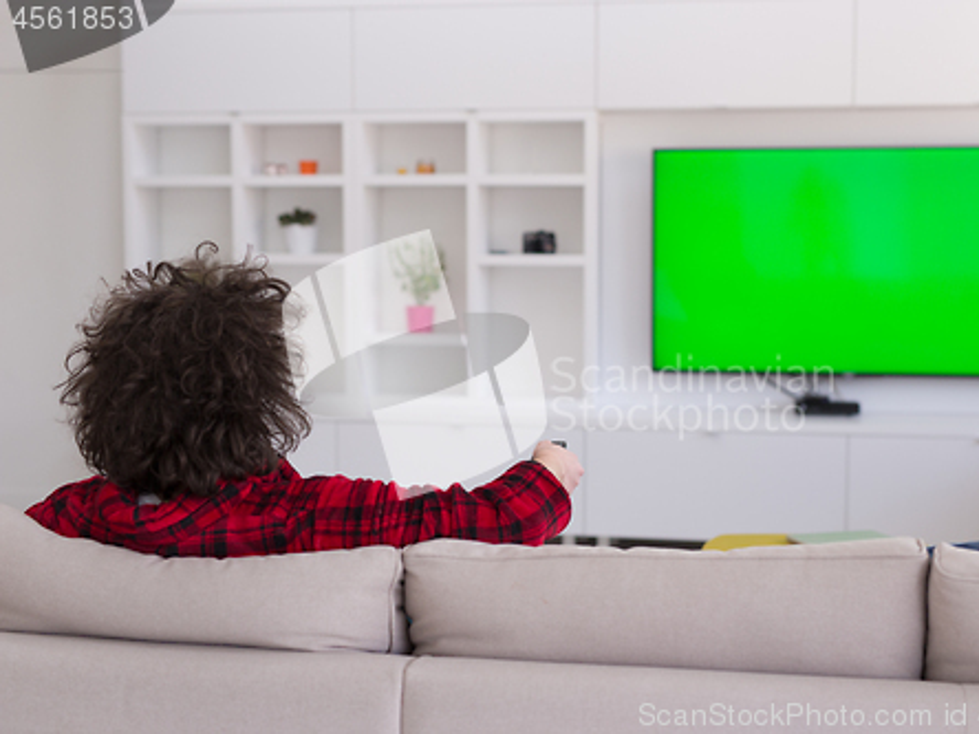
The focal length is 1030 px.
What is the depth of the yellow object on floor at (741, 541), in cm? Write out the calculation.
Edges: (702, 545), (789, 537)
Actual size ≈ 20.3 cm
Size in pixels = sqrt((789 - 702)^2 + (545 - 537)^2) = 87 px
Depth = focal length * actual size / size in pixels = 1030 * 20.3 / 87 = 240.3 cm
